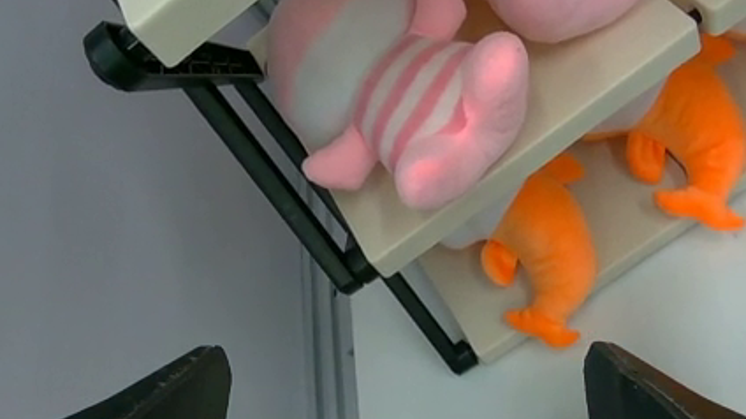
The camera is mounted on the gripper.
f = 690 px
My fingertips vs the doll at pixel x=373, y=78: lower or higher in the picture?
lower
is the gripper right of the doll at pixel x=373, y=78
yes
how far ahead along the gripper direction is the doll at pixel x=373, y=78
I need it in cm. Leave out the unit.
24.5
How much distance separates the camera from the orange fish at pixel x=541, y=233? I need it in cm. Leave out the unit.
52.9
